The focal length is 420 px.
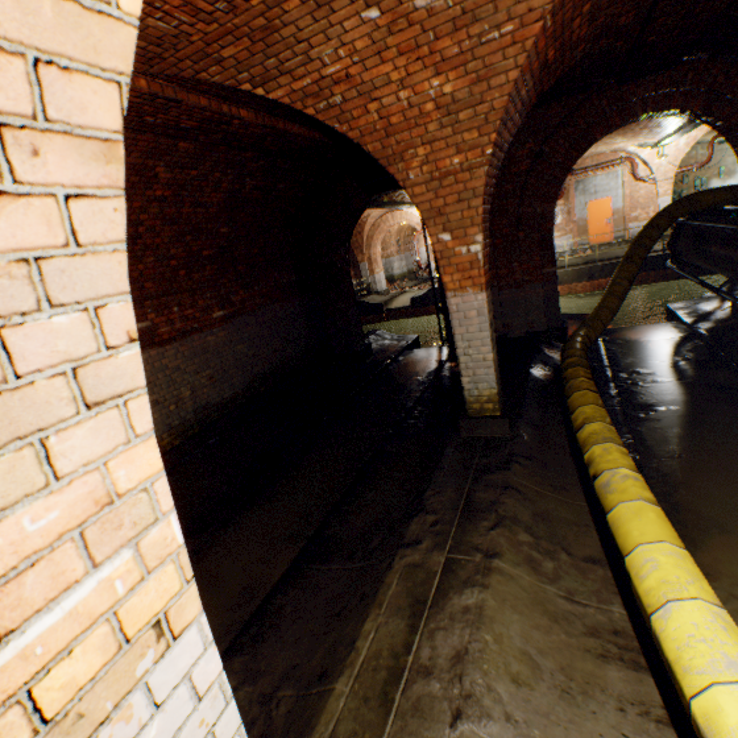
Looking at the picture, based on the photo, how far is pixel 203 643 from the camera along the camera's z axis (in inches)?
38.5

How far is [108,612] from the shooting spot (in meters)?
0.77

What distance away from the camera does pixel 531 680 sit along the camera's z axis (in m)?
2.57

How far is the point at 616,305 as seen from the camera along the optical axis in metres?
8.85

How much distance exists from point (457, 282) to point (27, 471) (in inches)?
187

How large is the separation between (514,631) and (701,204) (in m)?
10.3

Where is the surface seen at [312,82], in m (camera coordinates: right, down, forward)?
(-0.51, -2.58, 3.88)

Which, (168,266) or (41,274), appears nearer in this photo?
(41,274)

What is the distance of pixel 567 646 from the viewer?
282 cm

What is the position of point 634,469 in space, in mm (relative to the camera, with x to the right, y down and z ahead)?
(2355, 904, 3784)

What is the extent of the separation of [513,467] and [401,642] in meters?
2.37

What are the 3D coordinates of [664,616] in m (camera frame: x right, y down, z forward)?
(1.70, 1.43, 2.44)

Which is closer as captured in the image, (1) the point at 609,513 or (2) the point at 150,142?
(1) the point at 609,513

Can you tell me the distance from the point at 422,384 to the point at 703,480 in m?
5.50

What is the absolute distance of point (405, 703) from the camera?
242cm

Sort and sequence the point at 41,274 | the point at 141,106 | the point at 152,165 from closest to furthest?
the point at 41,274, the point at 141,106, the point at 152,165

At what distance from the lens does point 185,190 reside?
6268 millimetres

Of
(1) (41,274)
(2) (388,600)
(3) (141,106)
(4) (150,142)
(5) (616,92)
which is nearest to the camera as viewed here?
(1) (41,274)

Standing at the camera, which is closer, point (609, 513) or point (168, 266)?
point (609, 513)

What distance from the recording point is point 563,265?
21205 mm

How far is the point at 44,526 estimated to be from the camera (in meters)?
0.68

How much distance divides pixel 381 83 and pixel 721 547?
5.01m

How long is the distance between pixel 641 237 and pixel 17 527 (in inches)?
444
